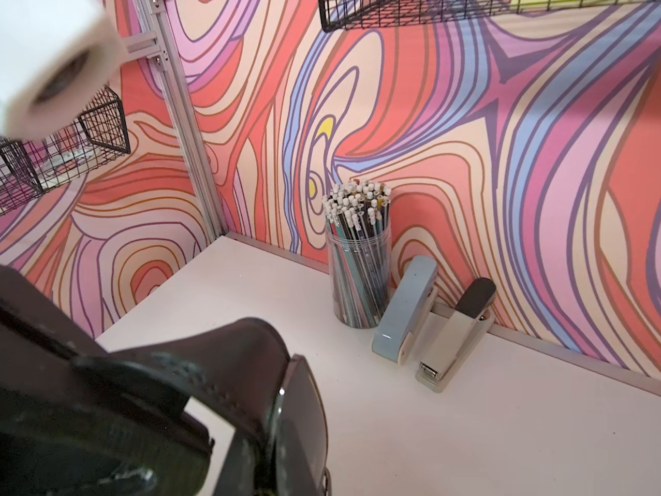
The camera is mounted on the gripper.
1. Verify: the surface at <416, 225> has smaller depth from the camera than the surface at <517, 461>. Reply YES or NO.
NO.
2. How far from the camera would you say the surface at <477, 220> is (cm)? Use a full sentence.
In this image, the depth of the surface at <477, 220> is roughly 49.0 cm.
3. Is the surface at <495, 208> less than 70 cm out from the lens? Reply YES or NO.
YES.
